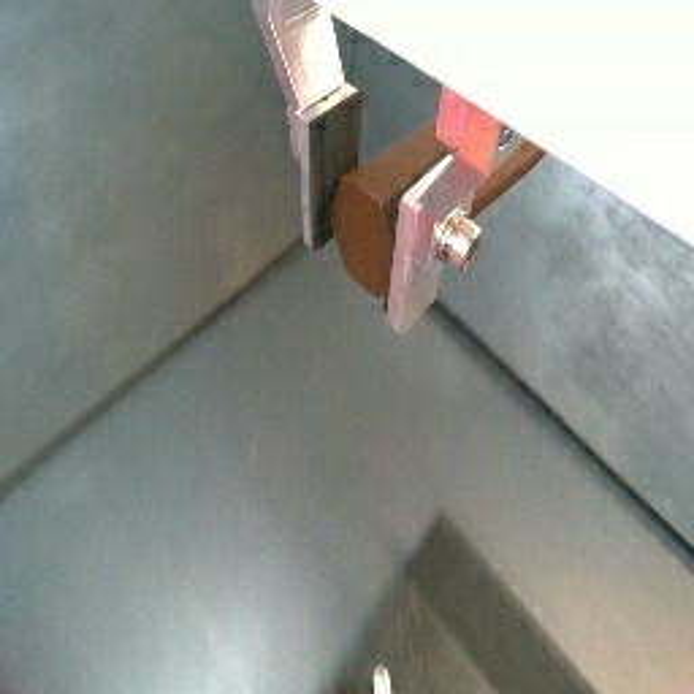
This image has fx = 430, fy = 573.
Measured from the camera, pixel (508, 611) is 23.5 cm away.
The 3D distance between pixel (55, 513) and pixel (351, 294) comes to 24.5 cm.
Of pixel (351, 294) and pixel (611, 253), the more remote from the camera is pixel (351, 294).
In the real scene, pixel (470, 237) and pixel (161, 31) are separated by 29.0 cm, point to point.
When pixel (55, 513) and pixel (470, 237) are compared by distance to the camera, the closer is pixel (470, 237).
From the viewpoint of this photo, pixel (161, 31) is 30.0 cm away.
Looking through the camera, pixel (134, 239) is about 30.2 cm away.
